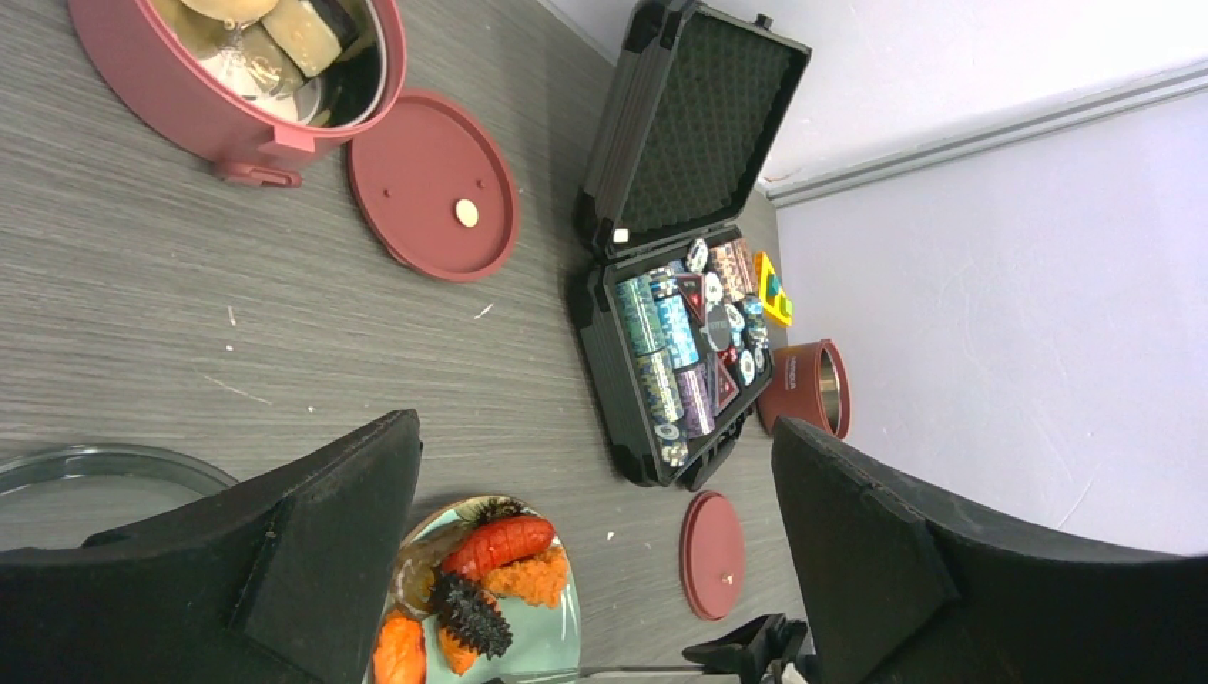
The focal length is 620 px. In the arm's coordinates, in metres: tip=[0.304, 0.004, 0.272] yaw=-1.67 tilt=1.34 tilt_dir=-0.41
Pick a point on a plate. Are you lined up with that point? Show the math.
Plate: pixel (547, 641)
Spot straight below the gripper: (183, 480)
Offset right in the image ≈ 0.263 m
Offset up in the image ≈ -0.101 m
Image right, in the arm's axes = (cos(yaw), sin(yaw)) = (cos(-1.67), sin(-1.67)) = (-0.099, -0.995)
Image up, in the arm's axes = (-sin(yaw), cos(yaw)) = (0.995, -0.099)
Move = offset right · image right + offset up · image up = 0.263 · (-0.099, -0.995) + (-0.101) · (0.995, -0.099) = (-0.127, -0.252) m
Goal = tip + move = (0.304, 0.004) + (-0.127, -0.252) = (0.177, -0.248) m
Distance to move = √((-0.127)² + (-0.252)²) = 0.282 m
Lined up (within 0.02 m)? 0.282 ≥ 0.02, so no
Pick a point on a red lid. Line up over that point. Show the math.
Red lid: pixel (425, 160)
Spot straight below the gripper: (183, 480)
Offset right in the image ≈ 0.111 m
Offset up in the image ≈ 0.238 m
Image right, in the arm's axes = (cos(yaw), sin(yaw)) = (cos(-1.67), sin(-1.67)) = (-0.099, -0.995)
Image up, in the arm's axes = (-sin(yaw), cos(yaw)) = (0.995, -0.099)
Move = offset right · image right + offset up · image up = 0.111 · (-0.099, -0.995) + 0.238 · (0.995, -0.099) = (0.226, -0.134) m
Goal = tip + move = (0.304, 0.004) + (0.226, -0.134) = (0.530, -0.130) m
Distance to move = √(0.226² + (-0.134)²) = 0.263 m
Already lined up (within 0.02 m)? 0.263 ≥ 0.02, so no
